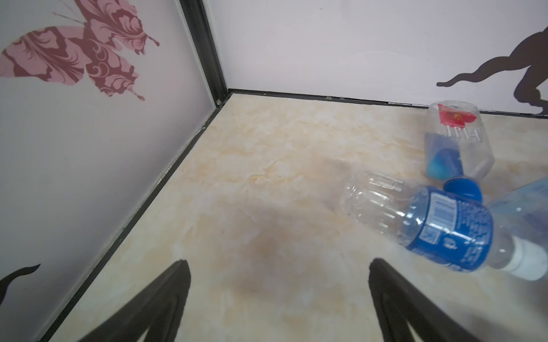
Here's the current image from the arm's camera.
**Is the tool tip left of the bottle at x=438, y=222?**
yes

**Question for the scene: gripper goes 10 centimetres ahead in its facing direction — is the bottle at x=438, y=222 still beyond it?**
no

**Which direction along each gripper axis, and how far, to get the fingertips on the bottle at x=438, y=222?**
14.1 centimetres to the right, 3.0 centimetres down, 6.3 centimetres forward

